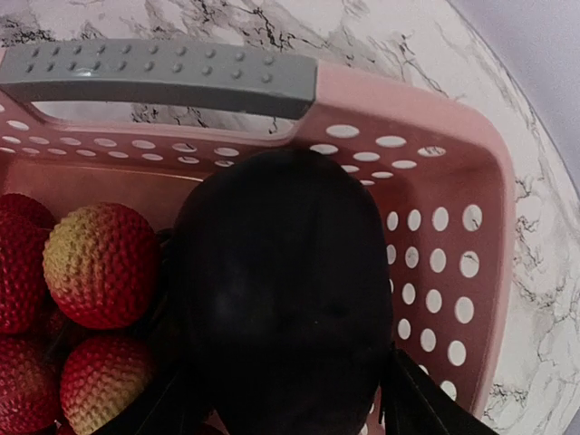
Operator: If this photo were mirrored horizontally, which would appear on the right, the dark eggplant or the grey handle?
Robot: The grey handle.
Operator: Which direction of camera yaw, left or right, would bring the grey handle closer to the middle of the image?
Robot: Left.
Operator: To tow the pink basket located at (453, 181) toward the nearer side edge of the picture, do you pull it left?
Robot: No.
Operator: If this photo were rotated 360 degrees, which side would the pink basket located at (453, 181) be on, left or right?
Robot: Right.
